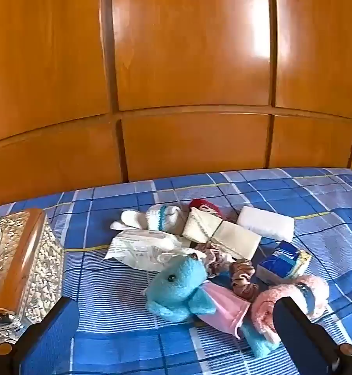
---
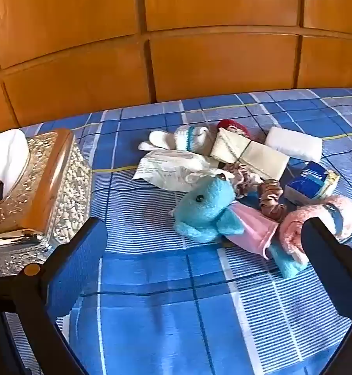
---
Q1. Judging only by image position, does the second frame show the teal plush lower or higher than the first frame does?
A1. Higher.

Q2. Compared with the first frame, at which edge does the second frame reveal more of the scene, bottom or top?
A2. Bottom.

